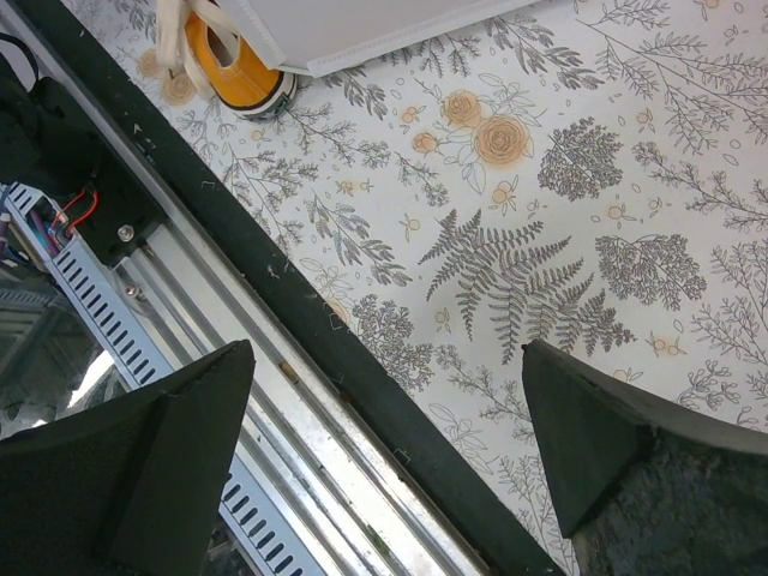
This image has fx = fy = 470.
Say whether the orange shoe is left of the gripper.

Yes.

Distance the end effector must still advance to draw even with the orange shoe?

0.277 m.

